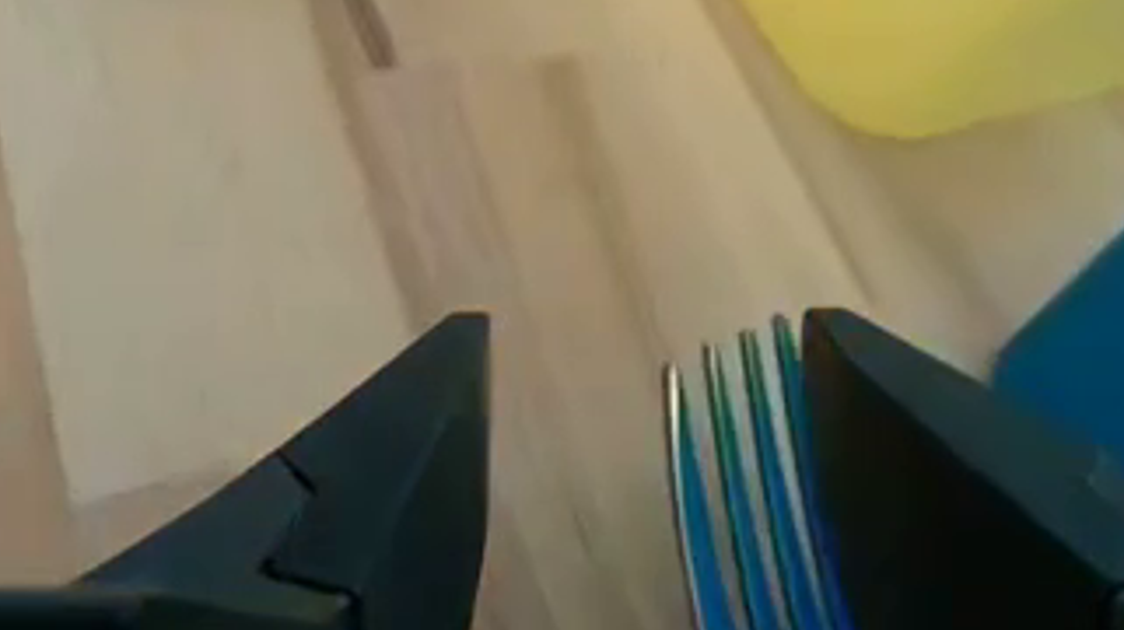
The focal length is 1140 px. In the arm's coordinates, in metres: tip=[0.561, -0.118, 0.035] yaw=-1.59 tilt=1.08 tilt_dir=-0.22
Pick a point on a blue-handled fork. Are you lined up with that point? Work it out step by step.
Blue-handled fork: at (744, 537)
Spot straight below the gripper: (540, 484)
Gap right in the image ≈ 0.024 m
Gap up in the image ≈ -0.006 m
Image right, in the arm's axes = (cos(yaw), sin(yaw)) = (cos(-1.59), sin(-1.59)) = (-0.019, -1.000)
Image up, in the arm's axes = (-sin(yaw), cos(yaw)) = (1.000, -0.019)
Move = gap right × image right + gap up × image up = 0.024 × (-0.019, -1.000) + (-0.006) × (1.000, -0.019) = (-0.006, -0.024) m
Target = tip + move = (0.561, -0.118) + (-0.006, -0.024) = (0.555, -0.142) m
Length of the move = √((-0.006)² + (-0.024)²) = 0.025 m
Lined up (within 0.02 m)? 0.025 ≥ 0.02, so no
